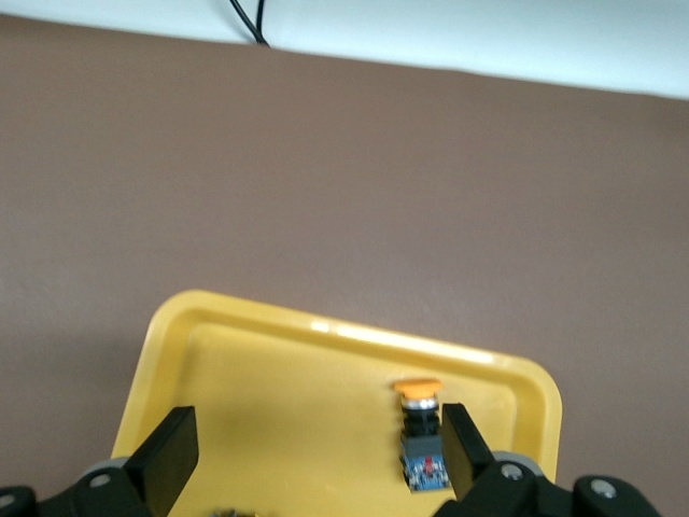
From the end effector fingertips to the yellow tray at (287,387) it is 19.1 centimeters.
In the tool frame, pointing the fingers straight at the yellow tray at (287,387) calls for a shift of 3.6 centimeters to the left and 6.6 centimeters down.
